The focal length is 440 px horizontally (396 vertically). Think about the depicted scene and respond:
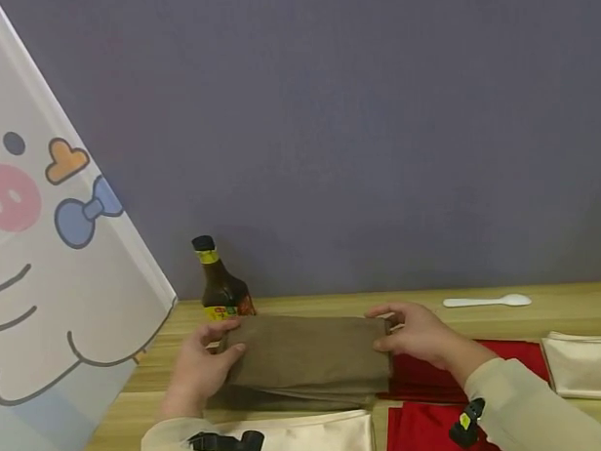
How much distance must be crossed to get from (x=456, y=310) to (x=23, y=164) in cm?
66.1

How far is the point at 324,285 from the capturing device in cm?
88.6

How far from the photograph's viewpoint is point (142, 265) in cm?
82.9

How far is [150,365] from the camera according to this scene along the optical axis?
2.539 ft

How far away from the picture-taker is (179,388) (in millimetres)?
541

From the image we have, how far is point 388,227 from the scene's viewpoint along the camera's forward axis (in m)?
0.85

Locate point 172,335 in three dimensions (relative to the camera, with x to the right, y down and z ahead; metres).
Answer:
(-0.230, 0.225, 0.838)

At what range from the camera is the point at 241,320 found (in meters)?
0.69

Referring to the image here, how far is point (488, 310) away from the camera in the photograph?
713 millimetres

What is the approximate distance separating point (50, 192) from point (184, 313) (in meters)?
0.35

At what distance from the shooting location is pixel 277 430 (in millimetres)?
597

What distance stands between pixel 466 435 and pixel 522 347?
22.2 centimetres

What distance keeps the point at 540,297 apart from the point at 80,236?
75.3 centimetres

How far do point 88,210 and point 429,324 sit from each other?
1.734 feet

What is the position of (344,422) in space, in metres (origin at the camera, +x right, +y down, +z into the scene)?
(0.058, 0.298, 0.574)

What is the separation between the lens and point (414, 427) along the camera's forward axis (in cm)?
54.7

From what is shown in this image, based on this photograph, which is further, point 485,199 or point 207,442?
point 485,199

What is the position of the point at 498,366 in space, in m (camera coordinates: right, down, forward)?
(0.220, 0.175, 0.452)

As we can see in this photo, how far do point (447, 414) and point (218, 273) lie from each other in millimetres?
438
